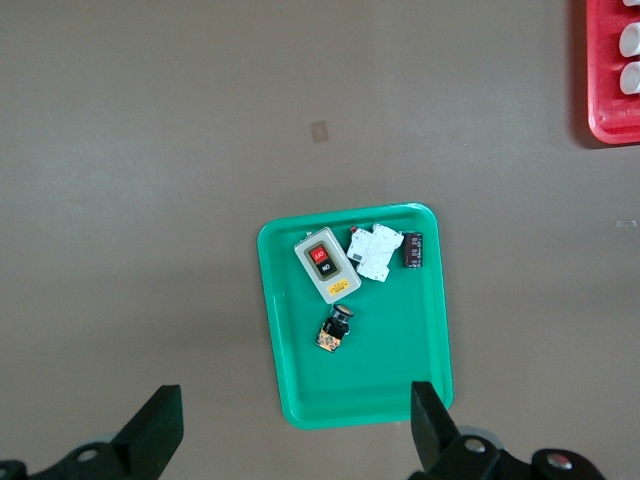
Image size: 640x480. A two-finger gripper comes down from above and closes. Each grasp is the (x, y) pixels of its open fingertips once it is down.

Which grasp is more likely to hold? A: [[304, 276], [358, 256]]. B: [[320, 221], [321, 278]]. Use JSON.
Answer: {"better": "A", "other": "finger_hits_object"}

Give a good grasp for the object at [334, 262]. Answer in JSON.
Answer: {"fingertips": [[305, 275], [351, 249]]}

